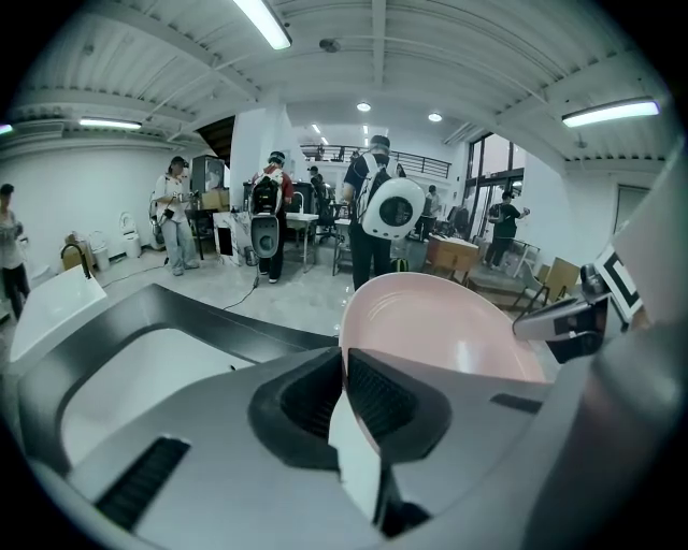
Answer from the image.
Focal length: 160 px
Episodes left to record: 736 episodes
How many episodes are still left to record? There are 736 episodes left to record.
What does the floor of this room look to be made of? It looks like a smooth, shiny hard surface, perhaps polished concrete or tile.
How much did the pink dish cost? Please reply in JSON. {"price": null, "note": "The photo can't show what the pink dish cost."}
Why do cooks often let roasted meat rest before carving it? Resting helps the meat hold on to its juices, so less runs out when it is cut.
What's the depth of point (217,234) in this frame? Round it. Estimated at 2.1m.
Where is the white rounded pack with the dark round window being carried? It is on the back of a standing person dressed in dark clothes.
